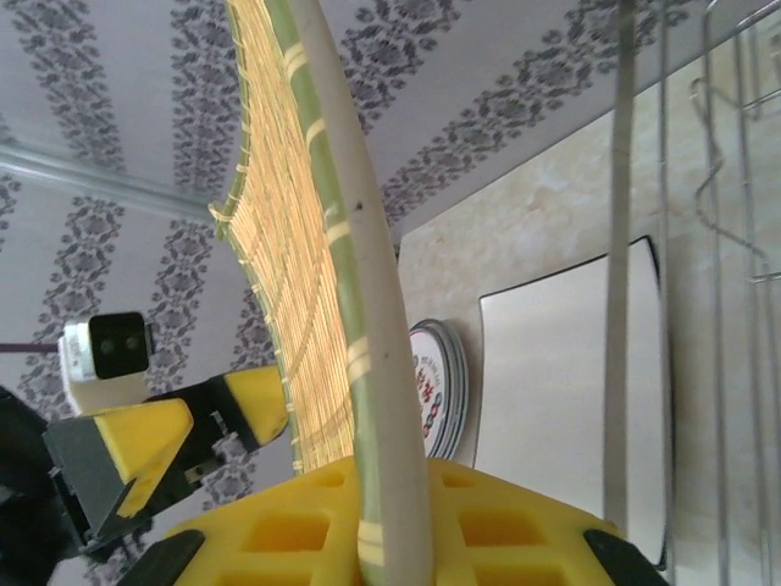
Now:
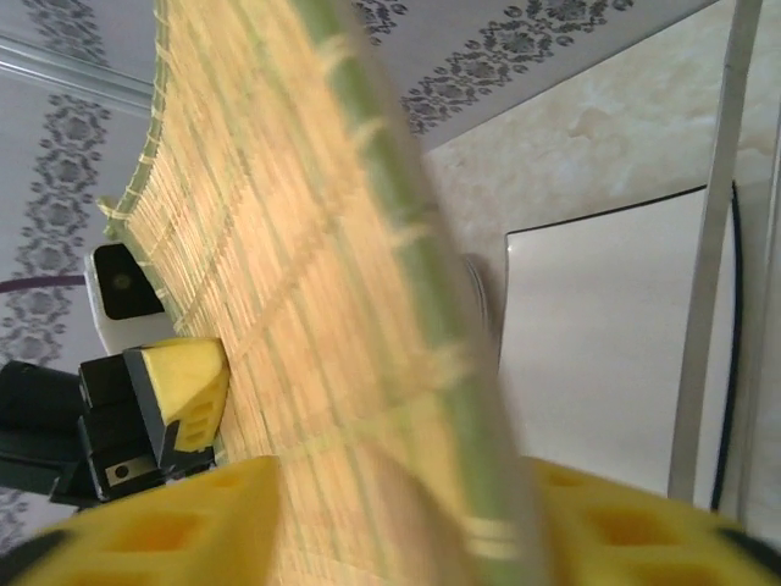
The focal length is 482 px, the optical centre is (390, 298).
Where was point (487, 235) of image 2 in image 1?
[465, 301]
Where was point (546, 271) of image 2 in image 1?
[517, 328]
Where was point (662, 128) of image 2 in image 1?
[598, 200]
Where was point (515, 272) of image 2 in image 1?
[489, 331]
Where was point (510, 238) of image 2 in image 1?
[483, 301]
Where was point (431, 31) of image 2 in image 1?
[402, 131]
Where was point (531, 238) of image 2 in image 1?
[500, 299]
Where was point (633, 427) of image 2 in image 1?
[601, 461]
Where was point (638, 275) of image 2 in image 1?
[592, 323]
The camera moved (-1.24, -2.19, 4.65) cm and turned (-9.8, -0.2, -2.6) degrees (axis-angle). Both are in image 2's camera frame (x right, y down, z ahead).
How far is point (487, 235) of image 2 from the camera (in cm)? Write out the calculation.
Match in image 1: (465, 301)
Lens distortion: small
Corrected for the turn = (465, 301) rotated by (9.8, 0.2, 2.6) degrees = (469, 221)
Parallax in x = 469 - 487 = -18 px
Pixels from centre = 469 - 390 = 79 px
Depth = (focal length × move right - pixels from centre × move ahead) / parallax = (482 × (-1.24) - 79 × 4.65) / (-18) = (-597.68 - 367.35) / (-18) = -965.03 / (-18) = 53.6 cm
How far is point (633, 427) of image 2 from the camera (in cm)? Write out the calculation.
Match in image 1: (601, 461)
Lens distortion: small
Corrected for the turn = (601, 461) rotated by (9.8, 0.2, 2.6) degrees = (588, 382)
Parallax in x = 588 - 633 = -45 px
Pixels from centre = 588 - 390 = 198 px
Depth = (focal length × move right - pixels from centre × move ahead) / parallax = (482 × (-1.24) - 198 × 4.65) / (-45) = (-597.68 - 920.7) / (-45) = -1518.38 / (-45) = 33.7 cm
